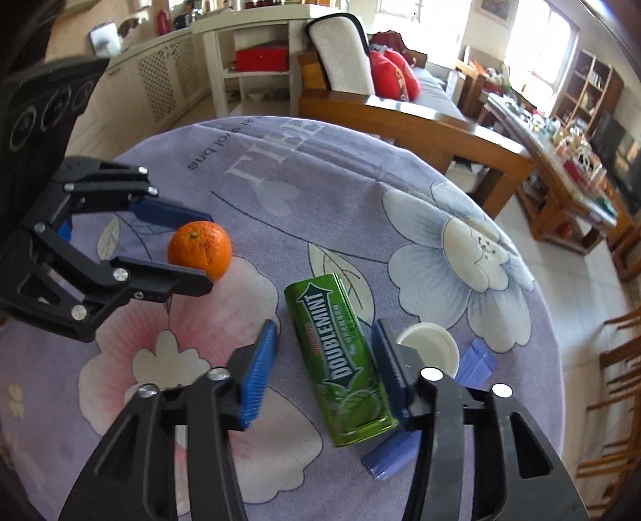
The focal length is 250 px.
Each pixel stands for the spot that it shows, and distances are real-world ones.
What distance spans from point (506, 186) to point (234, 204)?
37.63 inches

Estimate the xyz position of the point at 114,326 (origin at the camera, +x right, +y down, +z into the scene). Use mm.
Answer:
(-146, 40, 126)

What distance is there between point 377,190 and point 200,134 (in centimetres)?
20.2

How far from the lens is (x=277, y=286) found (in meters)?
0.147

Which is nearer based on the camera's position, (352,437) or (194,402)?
(194,402)

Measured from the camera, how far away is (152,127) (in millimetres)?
1236

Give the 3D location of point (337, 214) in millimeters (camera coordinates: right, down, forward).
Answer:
(11, -40, 175)

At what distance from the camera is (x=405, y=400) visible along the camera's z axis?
0.072 m

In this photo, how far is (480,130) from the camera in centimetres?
61.8

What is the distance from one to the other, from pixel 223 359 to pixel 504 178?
989mm

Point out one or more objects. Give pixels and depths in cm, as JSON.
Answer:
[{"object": "blue wrapper", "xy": [477, 361], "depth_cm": 12.0}, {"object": "green Doublemint gum tin", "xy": [341, 361], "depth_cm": 11.2}, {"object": "white plastic cap", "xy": [429, 347], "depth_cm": 12.8}]

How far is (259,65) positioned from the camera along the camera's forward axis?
738 millimetres

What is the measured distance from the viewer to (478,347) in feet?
0.407

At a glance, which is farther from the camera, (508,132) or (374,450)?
(508,132)

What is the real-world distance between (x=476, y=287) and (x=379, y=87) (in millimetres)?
887

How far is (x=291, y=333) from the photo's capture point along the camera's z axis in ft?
0.434

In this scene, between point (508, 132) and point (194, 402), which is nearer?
point (194, 402)

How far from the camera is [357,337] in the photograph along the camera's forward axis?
12.0 cm
